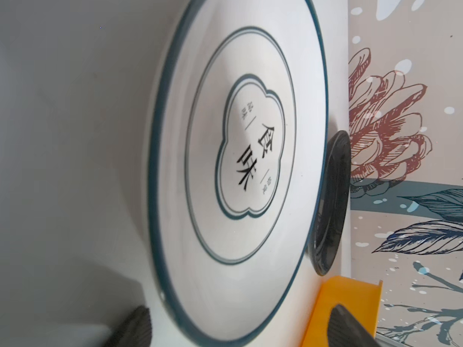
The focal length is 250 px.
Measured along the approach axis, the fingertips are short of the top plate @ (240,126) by 2.8 inches.
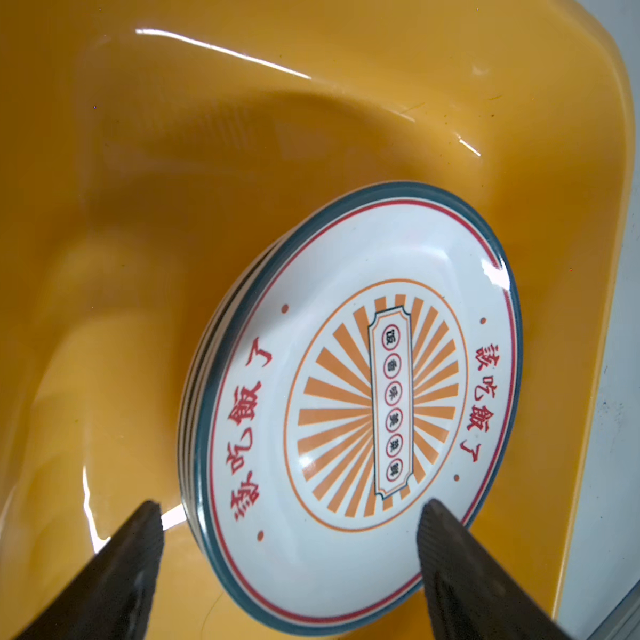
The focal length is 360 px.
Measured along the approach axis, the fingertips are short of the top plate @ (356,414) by 2.3 inches.
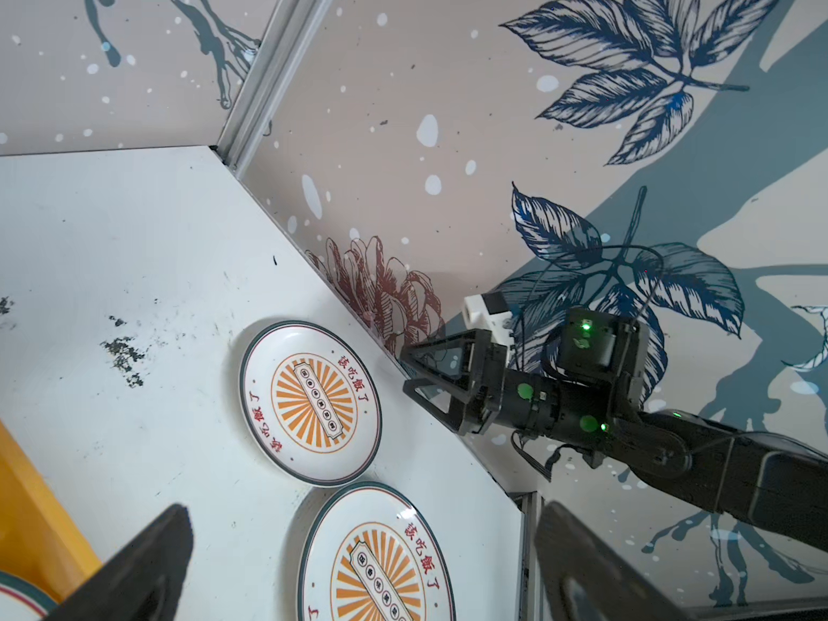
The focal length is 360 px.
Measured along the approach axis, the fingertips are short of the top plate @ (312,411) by 9.9 inches.
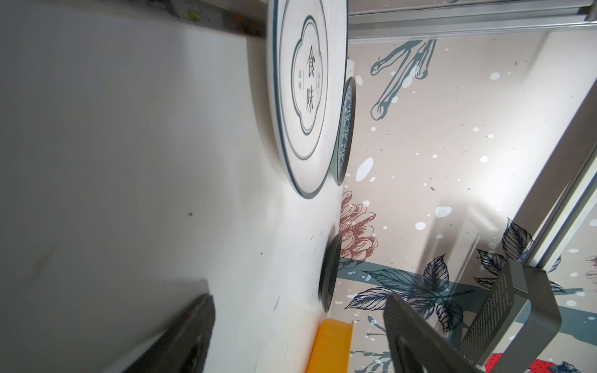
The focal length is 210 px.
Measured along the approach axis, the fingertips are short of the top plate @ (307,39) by 4.6 inches.
